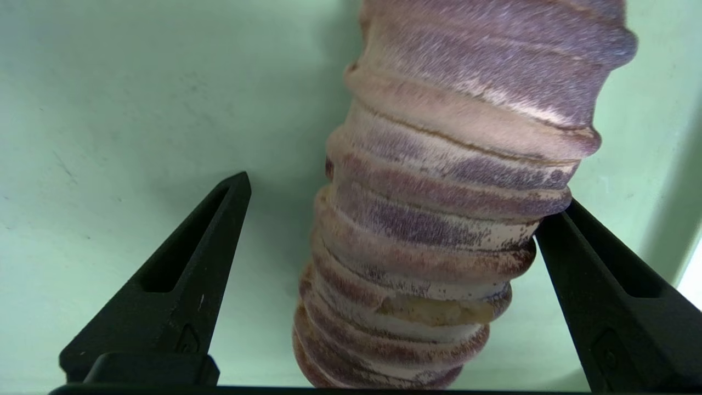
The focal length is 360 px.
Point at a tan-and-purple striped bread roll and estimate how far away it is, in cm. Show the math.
Pixel: (439, 219)
Edges: (325, 157), (551, 214)
Span in the image = √((551 - 325)² + (214 - 157)²) = 233 px
Physical span ≈ 6.0 cm
Depth = focal length × physical span / span in the image = 360 × 6.0 / 233 = 9.3 cm
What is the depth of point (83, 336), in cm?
6.3
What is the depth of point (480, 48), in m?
0.07
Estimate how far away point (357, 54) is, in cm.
10.8
